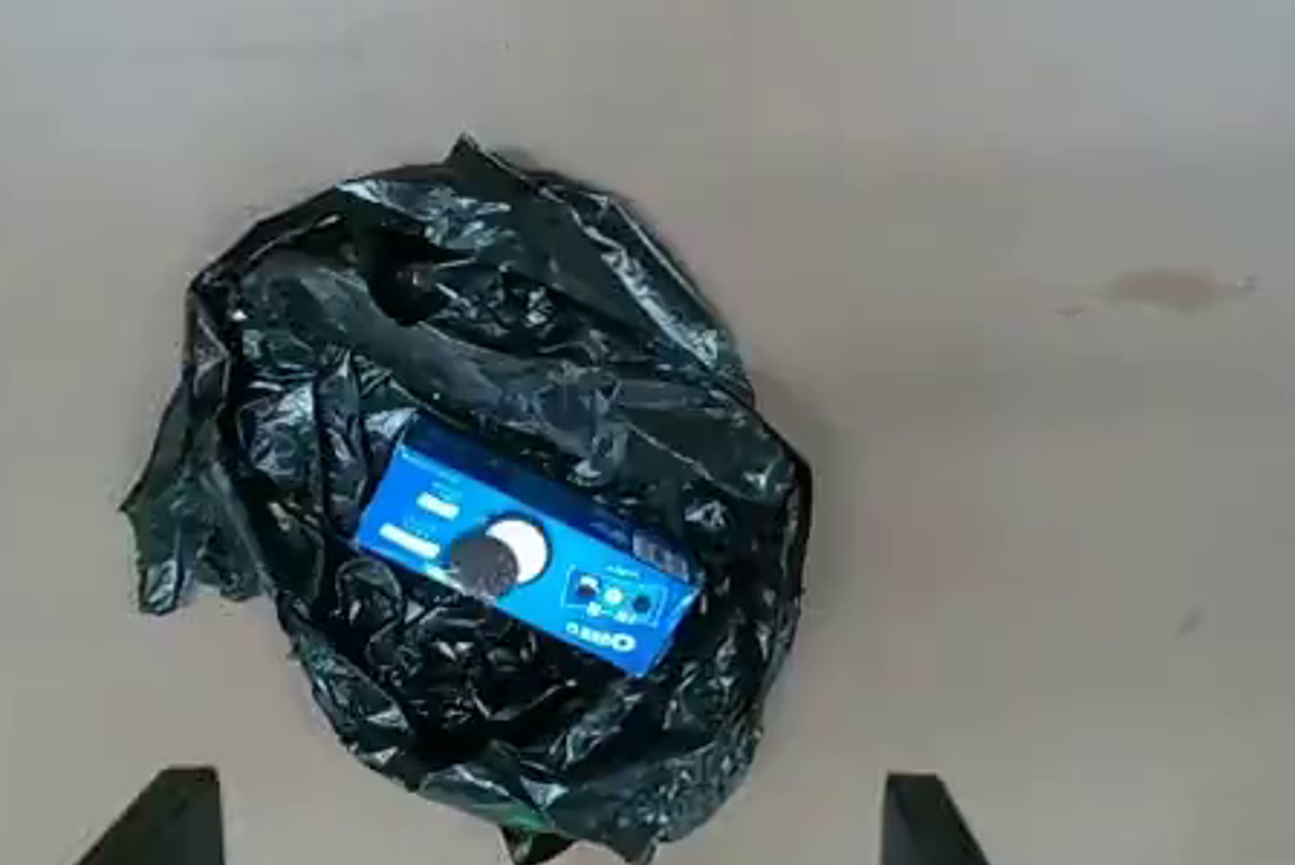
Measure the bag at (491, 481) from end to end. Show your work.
Real size: about 36.9 cm
Edges: (199, 276), (772, 678)
Size in the image = sqrt((772 - 199)^2 + (678 - 276)^2) = 700 px
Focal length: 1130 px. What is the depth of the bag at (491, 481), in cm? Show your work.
Distance from the camera = focal length * real size / size in the image = 1130 * 36.9 / 700 = 59.6 cm
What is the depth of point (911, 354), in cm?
61.5
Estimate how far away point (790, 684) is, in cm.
67.4
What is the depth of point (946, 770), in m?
0.69
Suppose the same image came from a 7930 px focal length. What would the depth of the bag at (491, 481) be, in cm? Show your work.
Distance from the camera = focal length * real size / size in the image = 7930 * 36.9 / 700 = 418.0 cm
